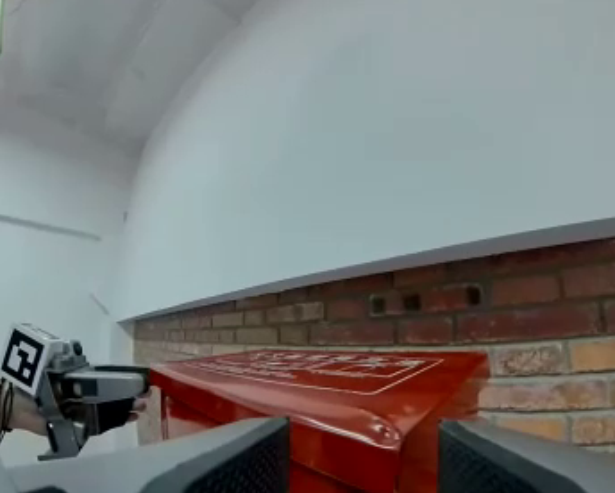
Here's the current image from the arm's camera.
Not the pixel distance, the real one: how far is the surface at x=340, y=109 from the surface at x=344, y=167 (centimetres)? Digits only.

15.3

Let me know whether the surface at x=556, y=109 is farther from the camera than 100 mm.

yes

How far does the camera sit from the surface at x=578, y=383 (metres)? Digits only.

0.248

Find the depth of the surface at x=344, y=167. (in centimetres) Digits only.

51.2

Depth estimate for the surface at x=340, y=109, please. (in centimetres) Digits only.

56.2

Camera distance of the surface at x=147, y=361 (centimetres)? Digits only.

167.4

